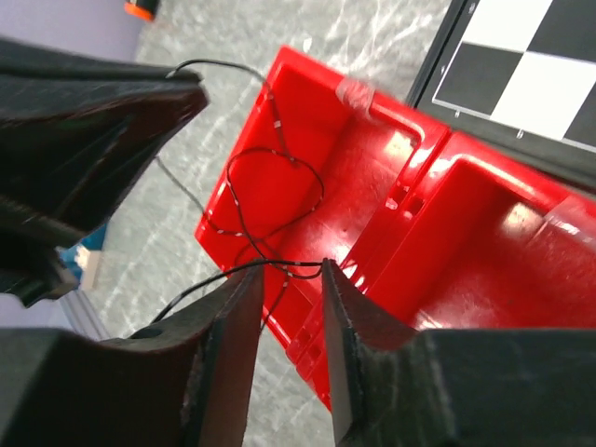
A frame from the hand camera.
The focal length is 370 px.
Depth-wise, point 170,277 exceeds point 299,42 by 105 millimetres.
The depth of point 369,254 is 171 millimetres.
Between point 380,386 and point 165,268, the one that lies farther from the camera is point 165,268.
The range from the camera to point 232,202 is 252 millimetres.
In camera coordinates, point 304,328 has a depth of 191 millimetres.
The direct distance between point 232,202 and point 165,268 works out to 221 millimetres.
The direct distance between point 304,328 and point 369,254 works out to 54 millimetres.
